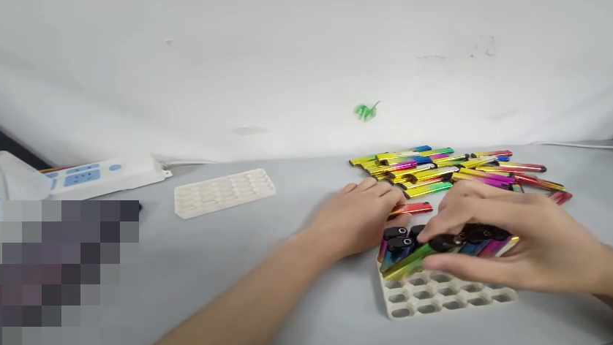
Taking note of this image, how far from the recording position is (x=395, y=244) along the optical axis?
16.6 centimetres

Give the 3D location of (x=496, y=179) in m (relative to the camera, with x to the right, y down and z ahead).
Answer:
(0.285, 0.013, 0.291)

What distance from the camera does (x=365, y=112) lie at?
1.257ft

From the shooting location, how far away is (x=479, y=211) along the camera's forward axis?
0.361 feet

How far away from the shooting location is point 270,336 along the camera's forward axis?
0.168 m

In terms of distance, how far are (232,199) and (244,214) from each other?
1.47 inches

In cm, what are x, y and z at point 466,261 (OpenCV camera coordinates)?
(9.2, 6.9, 11.4)

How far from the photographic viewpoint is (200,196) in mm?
363

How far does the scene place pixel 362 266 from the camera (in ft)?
0.745

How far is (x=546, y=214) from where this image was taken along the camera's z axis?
95 millimetres

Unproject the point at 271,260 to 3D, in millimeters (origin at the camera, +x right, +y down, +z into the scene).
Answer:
(-28, 101, 213)

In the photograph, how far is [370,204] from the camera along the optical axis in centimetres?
23.1

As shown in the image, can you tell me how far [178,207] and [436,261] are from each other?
0.320m

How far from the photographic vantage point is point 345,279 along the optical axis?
0.222 meters
